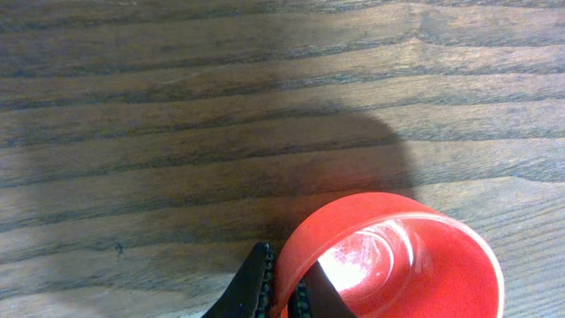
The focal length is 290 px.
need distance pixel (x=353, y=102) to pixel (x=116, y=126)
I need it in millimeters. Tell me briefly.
Pixel (x=353, y=102) and pixel (x=116, y=126) sit about 72 millimeters from each other.
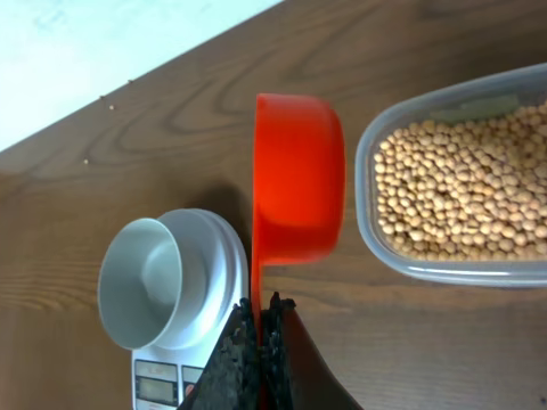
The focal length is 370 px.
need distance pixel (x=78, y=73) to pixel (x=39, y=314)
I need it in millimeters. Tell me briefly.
Pixel (x=78, y=73) and pixel (x=39, y=314) sit about 386 millimeters from each other.
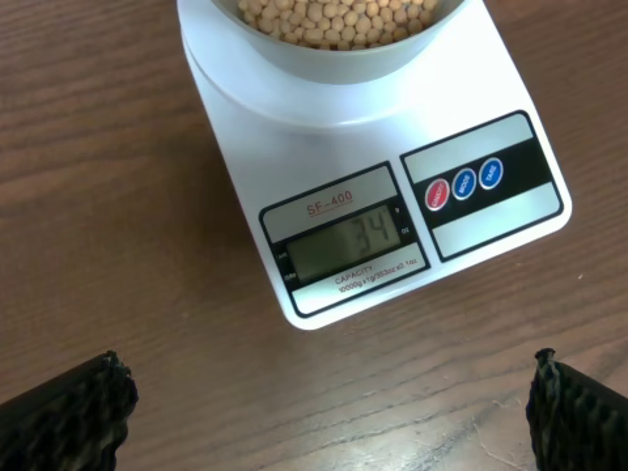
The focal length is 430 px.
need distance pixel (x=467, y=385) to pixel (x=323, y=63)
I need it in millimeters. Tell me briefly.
Pixel (x=467, y=385) and pixel (x=323, y=63) sit about 166 millimeters from each other.
